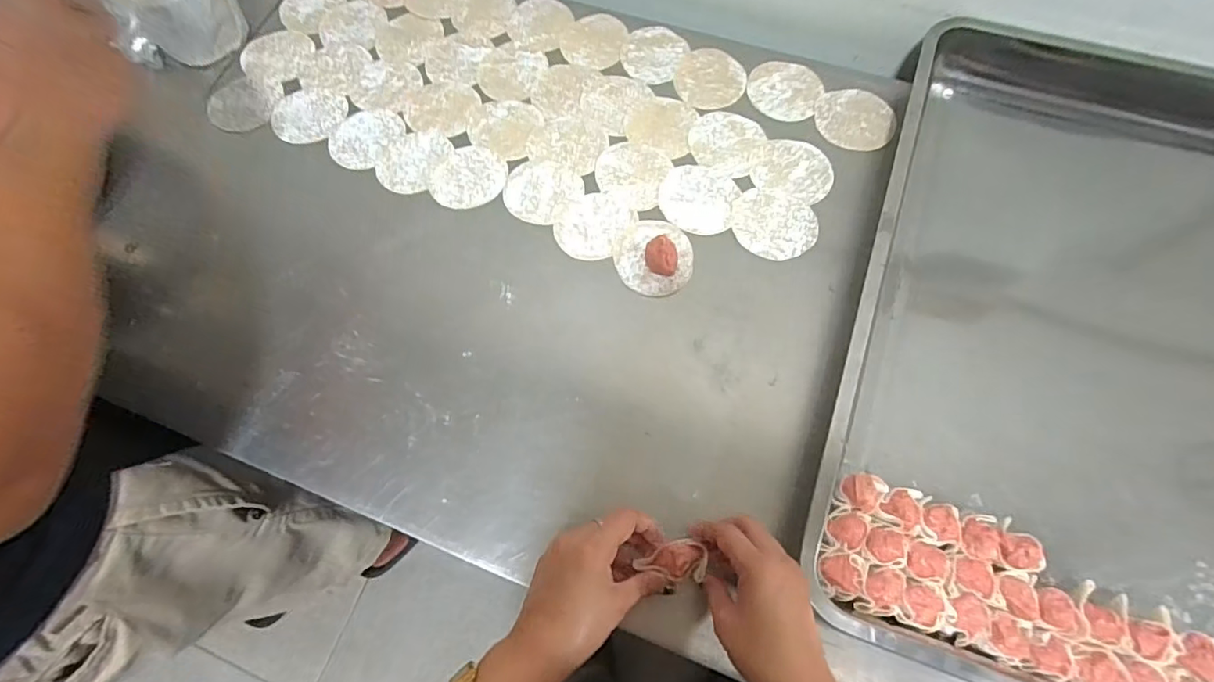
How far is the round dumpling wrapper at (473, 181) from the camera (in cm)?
58.0
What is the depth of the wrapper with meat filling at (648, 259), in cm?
52.6
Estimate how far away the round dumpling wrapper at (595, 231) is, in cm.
55.1
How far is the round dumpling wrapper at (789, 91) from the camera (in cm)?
60.0
